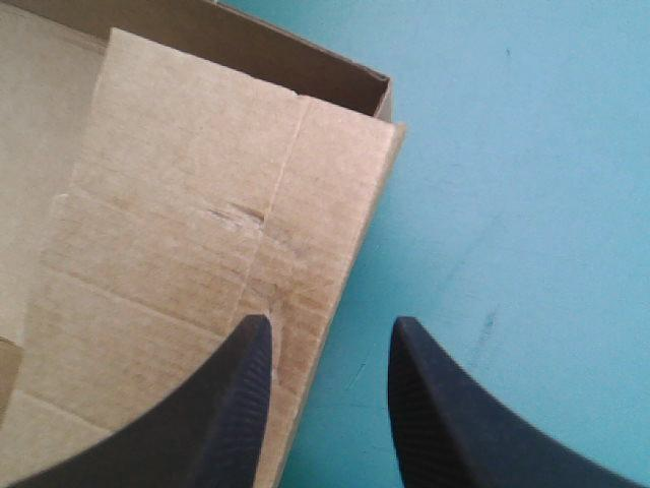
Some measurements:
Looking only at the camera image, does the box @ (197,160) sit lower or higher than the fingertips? The box @ (197,160) is higher in the camera image.
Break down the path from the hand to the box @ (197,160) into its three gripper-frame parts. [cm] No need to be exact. 4 cm to the left, 4 cm up and 5 cm forward in the hand's frame.
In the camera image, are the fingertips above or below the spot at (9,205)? The fingertips appear below the spot at (9,205) in the camera image.
